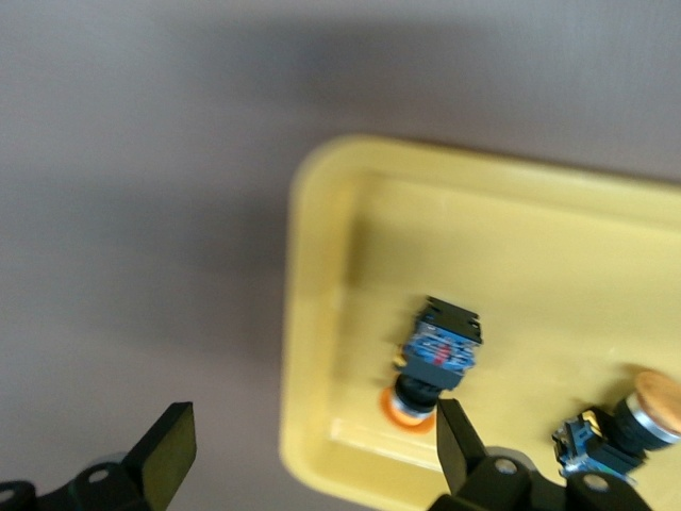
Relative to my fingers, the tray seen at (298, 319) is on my left.
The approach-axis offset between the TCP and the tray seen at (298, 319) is 83 millimeters.
